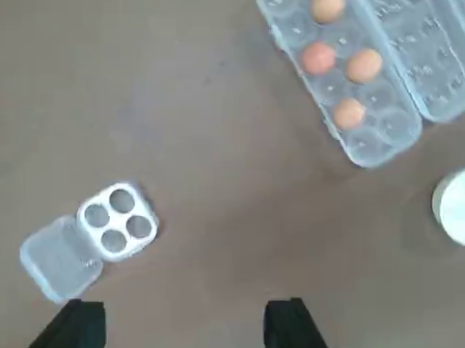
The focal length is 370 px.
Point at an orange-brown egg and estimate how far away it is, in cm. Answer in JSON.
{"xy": [318, 59], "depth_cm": 49.1}
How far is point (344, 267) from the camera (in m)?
0.602
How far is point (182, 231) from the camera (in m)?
0.597
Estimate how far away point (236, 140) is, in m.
0.565
